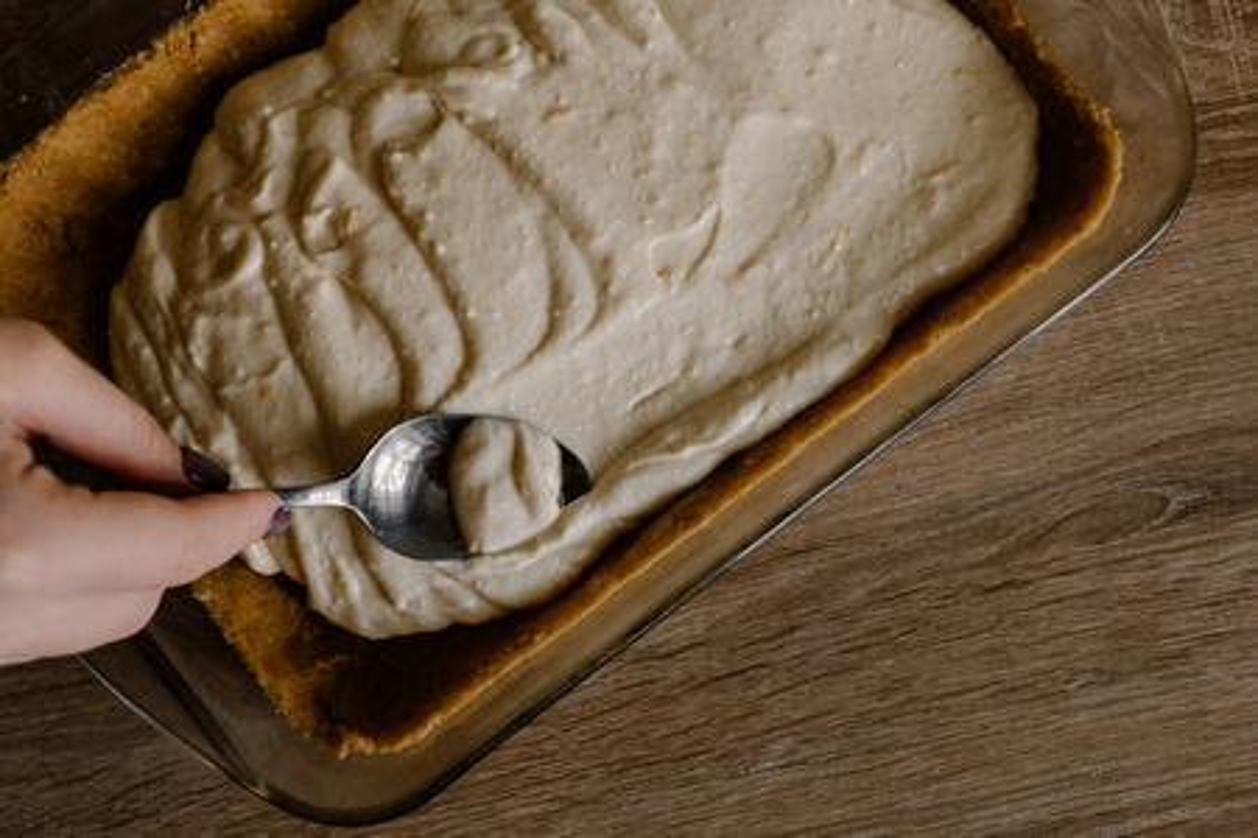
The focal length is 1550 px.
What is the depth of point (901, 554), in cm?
49.1
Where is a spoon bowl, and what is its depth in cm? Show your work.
Pixel: (415, 487)
Edges: (286, 504), (585, 467)
Apparent span = √((585 - 286)² + (504 - 467)²) = 301 px
Real span ≈ 8.2 cm
Depth = focal length · real span / apparent span = 1550 · 8.2 / 301 = 42.2 cm
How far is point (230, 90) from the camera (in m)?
0.453
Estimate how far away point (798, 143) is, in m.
0.440
